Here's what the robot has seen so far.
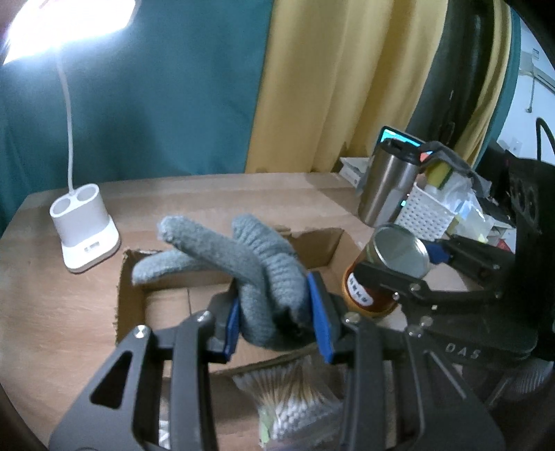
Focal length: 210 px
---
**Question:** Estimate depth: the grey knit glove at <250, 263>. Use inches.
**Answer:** 3.7

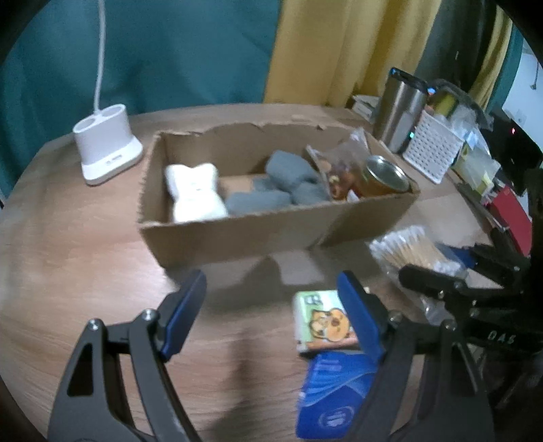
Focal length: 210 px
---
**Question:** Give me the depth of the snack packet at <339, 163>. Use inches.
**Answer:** 8.9

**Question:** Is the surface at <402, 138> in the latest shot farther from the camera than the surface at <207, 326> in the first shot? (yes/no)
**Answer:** Yes

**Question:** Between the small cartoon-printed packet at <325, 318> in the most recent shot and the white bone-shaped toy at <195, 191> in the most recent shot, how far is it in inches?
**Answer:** 5.7

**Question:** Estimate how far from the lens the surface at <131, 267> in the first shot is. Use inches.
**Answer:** 6.7

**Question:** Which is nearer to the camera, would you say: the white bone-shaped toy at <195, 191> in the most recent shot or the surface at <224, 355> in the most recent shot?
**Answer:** surface at <224, 355> in the most recent shot

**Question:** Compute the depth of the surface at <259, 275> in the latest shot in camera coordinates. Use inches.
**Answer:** 6.7

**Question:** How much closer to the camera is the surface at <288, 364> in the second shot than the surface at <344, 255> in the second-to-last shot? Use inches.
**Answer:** 4.9

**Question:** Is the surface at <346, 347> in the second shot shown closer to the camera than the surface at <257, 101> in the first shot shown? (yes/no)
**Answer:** Yes

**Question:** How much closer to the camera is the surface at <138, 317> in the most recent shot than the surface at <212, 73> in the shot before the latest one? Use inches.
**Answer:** 8.5

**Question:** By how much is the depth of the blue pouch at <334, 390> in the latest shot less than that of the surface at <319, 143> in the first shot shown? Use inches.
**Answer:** 14.2

